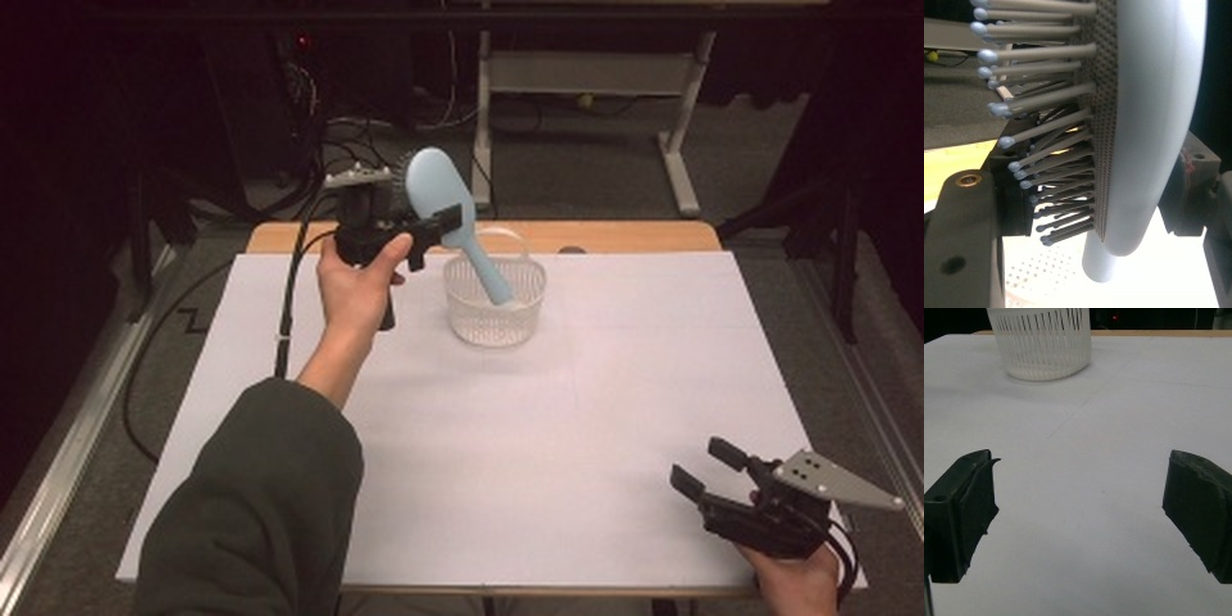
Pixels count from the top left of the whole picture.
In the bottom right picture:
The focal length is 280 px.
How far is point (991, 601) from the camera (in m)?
0.147
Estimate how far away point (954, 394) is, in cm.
37.5
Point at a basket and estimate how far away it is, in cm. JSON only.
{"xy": [1042, 340], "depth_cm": 31.6}
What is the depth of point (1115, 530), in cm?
16.7
